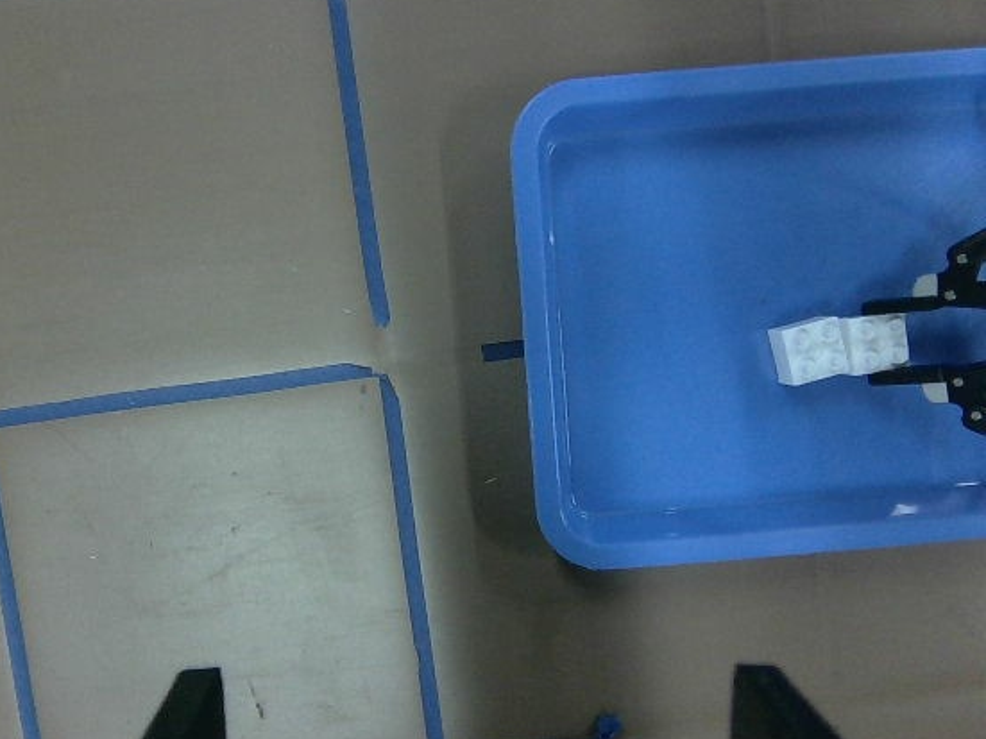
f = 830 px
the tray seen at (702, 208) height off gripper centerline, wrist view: Up by 12 centimetres
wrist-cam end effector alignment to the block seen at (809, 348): Right by 20 centimetres, then up by 4 centimetres
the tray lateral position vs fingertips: Right by 15 centimetres
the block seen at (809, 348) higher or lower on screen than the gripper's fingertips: Higher
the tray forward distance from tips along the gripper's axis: 32 centimetres
